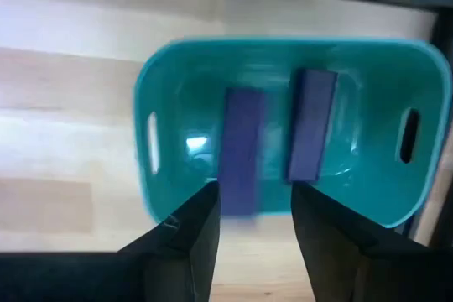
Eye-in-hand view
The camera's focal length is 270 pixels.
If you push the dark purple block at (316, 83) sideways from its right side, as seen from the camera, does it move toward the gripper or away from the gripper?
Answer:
toward the gripper
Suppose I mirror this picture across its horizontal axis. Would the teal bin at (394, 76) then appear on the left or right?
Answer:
right
